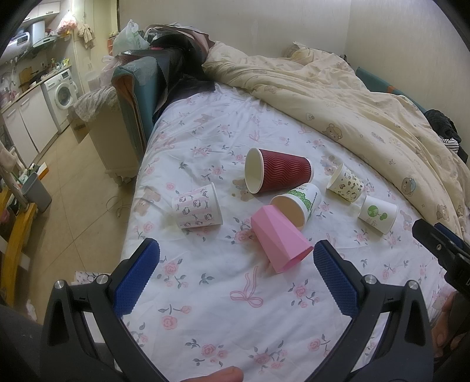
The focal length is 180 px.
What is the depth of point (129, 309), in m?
0.062
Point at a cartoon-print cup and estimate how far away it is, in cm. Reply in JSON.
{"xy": [345, 184], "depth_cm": 33.6}
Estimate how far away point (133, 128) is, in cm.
43.7
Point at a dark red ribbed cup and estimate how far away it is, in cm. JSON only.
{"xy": [279, 175], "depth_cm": 32.1}
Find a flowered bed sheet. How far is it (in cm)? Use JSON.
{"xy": [264, 308], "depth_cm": 21.3}
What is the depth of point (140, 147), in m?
0.481
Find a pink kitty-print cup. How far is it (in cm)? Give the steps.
Location: (198, 210)
Endpoints: (172, 214), (218, 203)
Size in pixels = √((218 − 172)² + (214 − 203)²) = 47 px
True size ≈ 7.2 cm
Depth = focal length × true size ÷ size in pixels = 180 × 7.2 ÷ 47 = 27.6 cm
